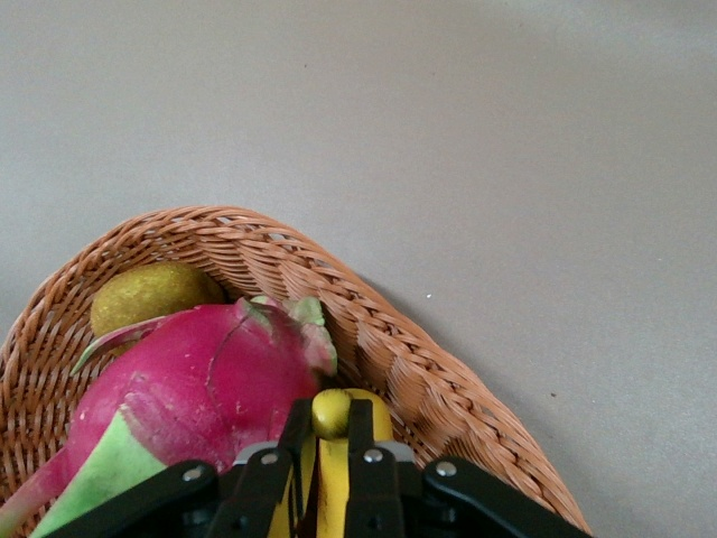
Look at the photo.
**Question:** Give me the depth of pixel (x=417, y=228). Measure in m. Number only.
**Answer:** 0.270

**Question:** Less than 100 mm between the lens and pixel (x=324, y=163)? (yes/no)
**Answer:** No

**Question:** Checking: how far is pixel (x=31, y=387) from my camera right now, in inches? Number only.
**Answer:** 10.0

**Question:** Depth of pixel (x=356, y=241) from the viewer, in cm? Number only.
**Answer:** 27.8

